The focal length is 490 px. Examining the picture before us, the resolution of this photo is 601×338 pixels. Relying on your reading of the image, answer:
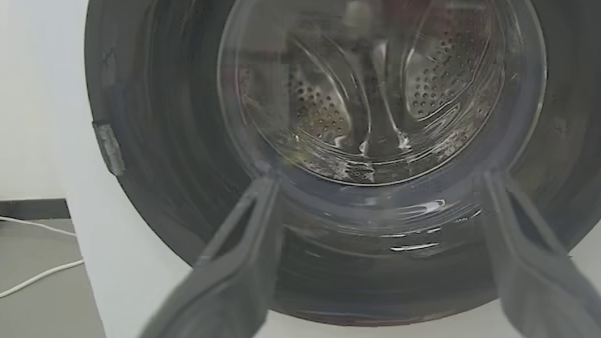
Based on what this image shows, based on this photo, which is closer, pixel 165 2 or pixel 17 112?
pixel 165 2

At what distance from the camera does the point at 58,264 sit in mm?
1092

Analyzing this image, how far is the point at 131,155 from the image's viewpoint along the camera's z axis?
44.9 cm

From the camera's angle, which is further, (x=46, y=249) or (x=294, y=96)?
(x=46, y=249)

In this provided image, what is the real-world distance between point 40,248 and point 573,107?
109.2cm

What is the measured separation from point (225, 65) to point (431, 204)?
252 mm

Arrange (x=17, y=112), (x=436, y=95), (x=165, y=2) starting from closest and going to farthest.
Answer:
(x=165, y=2)
(x=436, y=95)
(x=17, y=112)

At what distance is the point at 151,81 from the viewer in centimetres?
43.5

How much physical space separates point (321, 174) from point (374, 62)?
0.437 ft

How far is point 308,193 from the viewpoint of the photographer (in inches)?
20.98

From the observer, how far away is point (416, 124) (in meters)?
0.50

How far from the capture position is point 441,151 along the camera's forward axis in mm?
512

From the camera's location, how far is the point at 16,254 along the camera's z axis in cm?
113.4

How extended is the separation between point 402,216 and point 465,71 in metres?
0.17

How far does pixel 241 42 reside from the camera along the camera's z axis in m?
0.46

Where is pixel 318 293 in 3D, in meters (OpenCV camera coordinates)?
(0.018, 0.128, 0.515)

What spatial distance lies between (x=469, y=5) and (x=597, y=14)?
110mm

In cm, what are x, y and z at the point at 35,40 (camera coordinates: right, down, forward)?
(-21.1, -10.5, 44.0)

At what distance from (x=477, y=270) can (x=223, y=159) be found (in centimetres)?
27.5

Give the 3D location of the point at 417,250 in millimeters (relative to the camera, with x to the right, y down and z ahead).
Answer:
(119, 85, 501)

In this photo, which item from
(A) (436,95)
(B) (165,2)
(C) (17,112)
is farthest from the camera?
(C) (17,112)

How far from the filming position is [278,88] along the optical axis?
48.4 centimetres

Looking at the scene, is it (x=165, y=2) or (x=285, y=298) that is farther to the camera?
(x=285, y=298)
